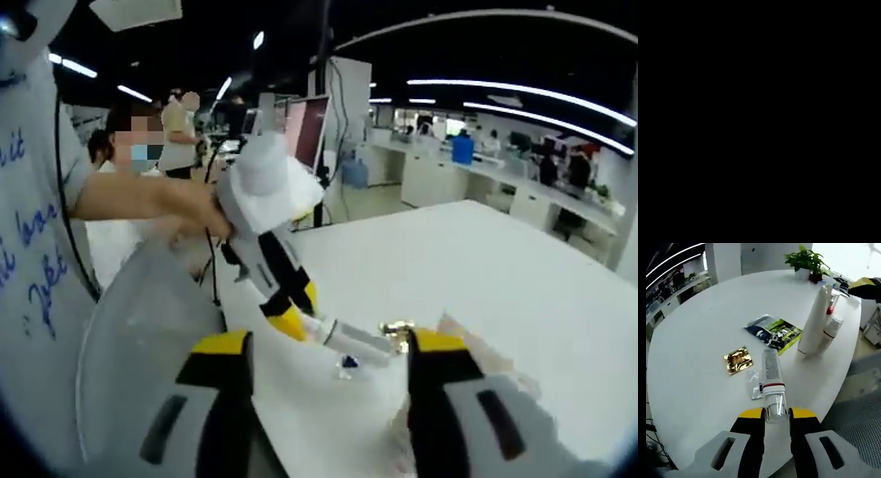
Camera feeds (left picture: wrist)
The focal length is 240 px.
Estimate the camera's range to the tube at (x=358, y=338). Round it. Around 24 centimetres.
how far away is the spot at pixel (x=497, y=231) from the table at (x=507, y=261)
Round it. Just about 23 centimetres.
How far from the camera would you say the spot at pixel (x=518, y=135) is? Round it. I'd estimate 326 centimetres.
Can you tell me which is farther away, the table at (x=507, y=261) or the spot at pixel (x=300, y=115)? The spot at pixel (x=300, y=115) is more distant.
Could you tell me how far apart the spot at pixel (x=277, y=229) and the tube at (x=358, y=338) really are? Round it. Estimated: 15 centimetres.
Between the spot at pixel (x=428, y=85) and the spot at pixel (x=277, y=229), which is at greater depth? Farther: the spot at pixel (x=428, y=85)
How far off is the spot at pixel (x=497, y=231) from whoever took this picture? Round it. Close to 68 centimetres.
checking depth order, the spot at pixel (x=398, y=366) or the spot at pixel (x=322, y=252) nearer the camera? Should be the spot at pixel (x=398, y=366).
